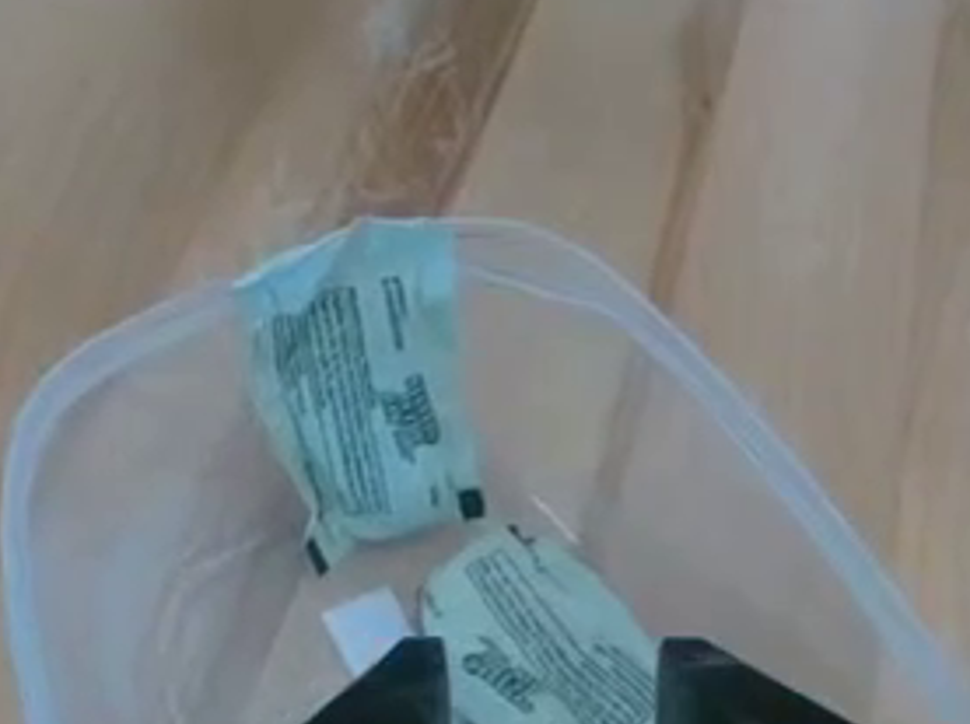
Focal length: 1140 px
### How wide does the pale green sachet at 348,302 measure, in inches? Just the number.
1.2

